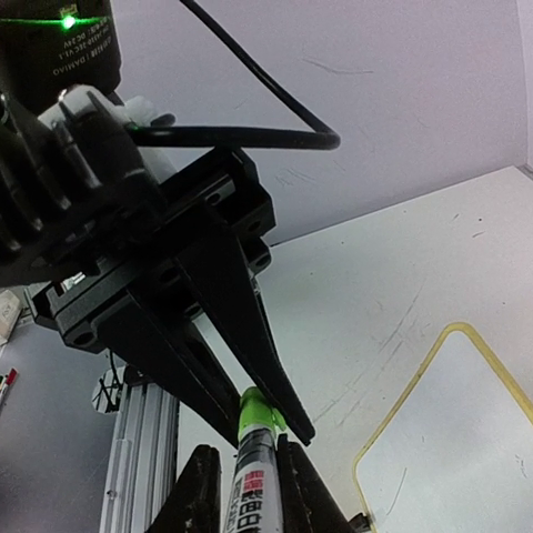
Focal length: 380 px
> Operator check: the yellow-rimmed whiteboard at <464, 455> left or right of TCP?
From what I can see, right.
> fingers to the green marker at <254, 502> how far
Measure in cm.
Around 2.8cm to the green marker at <254, 502>.
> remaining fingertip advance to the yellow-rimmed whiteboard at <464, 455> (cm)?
6.8cm more.
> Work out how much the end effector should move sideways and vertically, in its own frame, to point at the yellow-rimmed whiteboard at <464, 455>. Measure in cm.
The gripper should go 14.7cm to the right and 12.0cm down.
